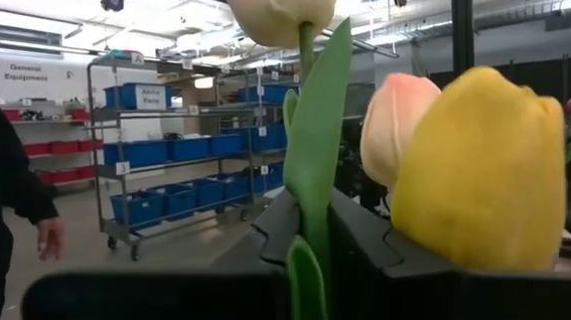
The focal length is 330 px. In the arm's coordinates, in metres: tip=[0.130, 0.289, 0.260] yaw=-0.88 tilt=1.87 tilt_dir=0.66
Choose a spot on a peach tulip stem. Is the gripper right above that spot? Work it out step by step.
Peach tulip stem: at (306, 159)
Spot straight below the gripper: (309, 195)
Error right in the image ~ -0.001 m
Error up in the image ~ -0.017 m, after correcting for the viewing angle (in raw pixels, the point is above the landing spot)
Image right, in the arm's axes = (cos(yaw), sin(yaw)) = (cos(-0.88), sin(-0.88)) = (0.637, -0.771)
Image up, in the arm's axes = (-sin(yaw), cos(yaw)) = (0.771, 0.637)
Move = error right * image right + error up * image up = -0.001 * (0.637, -0.771) + (-0.017) * (0.771, 0.637) = (-0.014, -0.010) m
Goal = tip + move = (0.130, 0.289) + (-0.014, -0.010) = (0.116, 0.279) m
Length of the move = sqrt((-0.014)**2 + (-0.010)**2) = 0.017 m
Lined up (within 0.02 m)? 0.017 < 0.02, so yes
